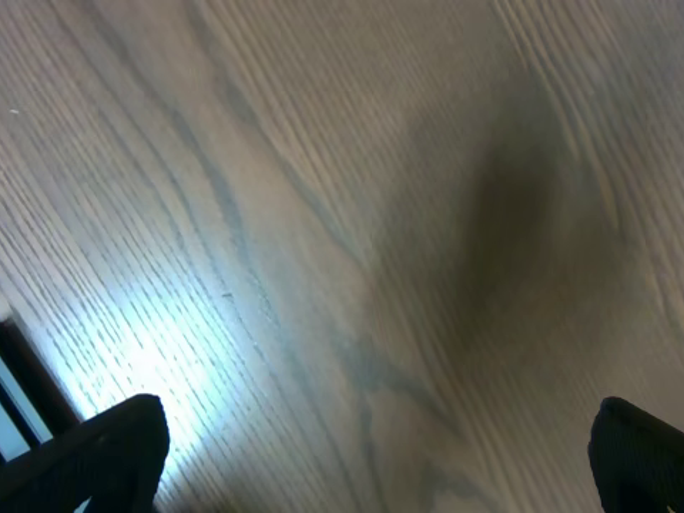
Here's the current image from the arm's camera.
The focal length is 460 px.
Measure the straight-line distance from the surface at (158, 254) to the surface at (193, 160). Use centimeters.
6.5 cm
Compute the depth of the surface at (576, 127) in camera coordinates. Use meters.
0.334 m
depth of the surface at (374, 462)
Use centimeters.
31.2 cm
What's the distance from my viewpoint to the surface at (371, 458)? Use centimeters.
31.2 cm
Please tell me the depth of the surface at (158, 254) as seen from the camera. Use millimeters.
305 mm
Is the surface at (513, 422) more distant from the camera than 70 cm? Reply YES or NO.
NO
